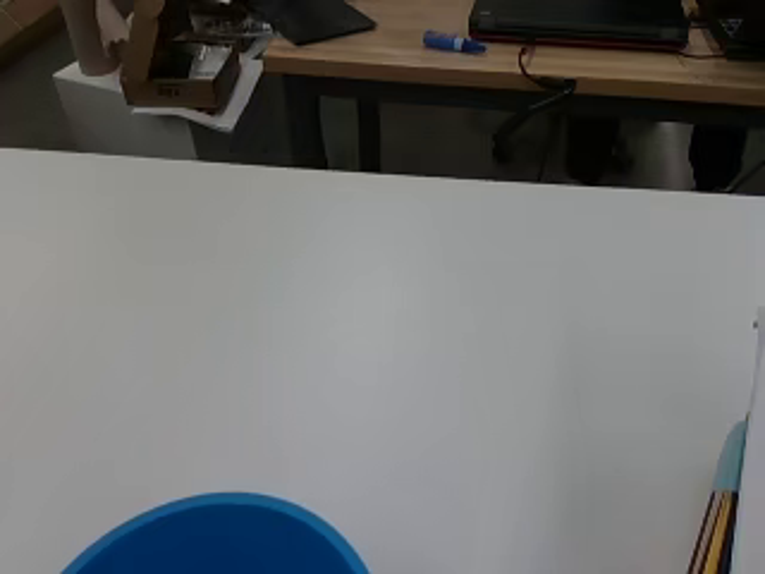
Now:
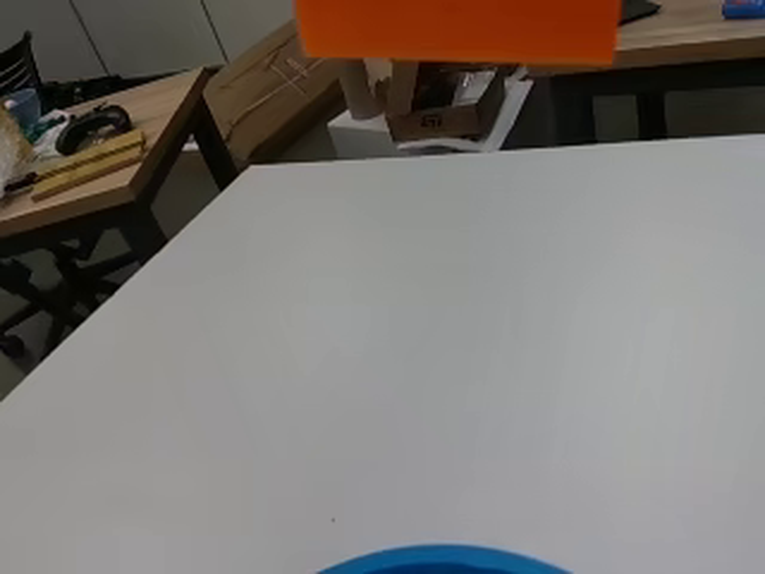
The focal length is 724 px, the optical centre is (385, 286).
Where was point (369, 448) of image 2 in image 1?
[140, 424]
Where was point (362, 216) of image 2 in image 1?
[119, 216]
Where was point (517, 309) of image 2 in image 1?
[257, 310]
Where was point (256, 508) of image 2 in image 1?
[45, 477]
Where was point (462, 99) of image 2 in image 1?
[199, 72]
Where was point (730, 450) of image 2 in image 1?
[394, 413]
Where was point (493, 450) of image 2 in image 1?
[239, 421]
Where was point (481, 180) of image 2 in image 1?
[227, 192]
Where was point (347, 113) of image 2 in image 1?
[76, 66]
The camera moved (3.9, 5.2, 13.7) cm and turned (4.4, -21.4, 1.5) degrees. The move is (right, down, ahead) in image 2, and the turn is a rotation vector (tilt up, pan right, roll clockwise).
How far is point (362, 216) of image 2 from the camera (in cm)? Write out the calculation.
Same point in image 1: (119, 216)
Lens distortion: small
Corrected for the turn = (119, 216) rotated by (-4.4, 21.4, -1.5) degrees = (400, 278)
Disparity in y = 278 - 216 = 62 px
Pixels from centre = 278 - 286 = -8 px
Depth = (focal length * move down - pixels from centre * move ahead) / disparity = (724 * 5.2 - (-8) * 13.7) / 62 = (3764.8 - (-109.6)) / 62 = 3874.4 / 62 = 62.5 cm
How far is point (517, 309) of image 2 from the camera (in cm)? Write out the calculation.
Same point in image 1: (257, 310)
Lens distortion: small
Corrected for the turn = (257, 310) rotated by (-4.4, 21.4, -1.5) degrees = (532, 367)
Disparity in y = 367 - 309 = 58 px
Pixels from centre = 367 - 286 = 81 px
Depth = (focal length * move down - pixels from centre * move ahead) / disparity = (724 * 5.2 - 81 * 13.7) / 58 = (3764.8 - 1109.7) / 58 = 2655.1 / 58 = 45.8 cm
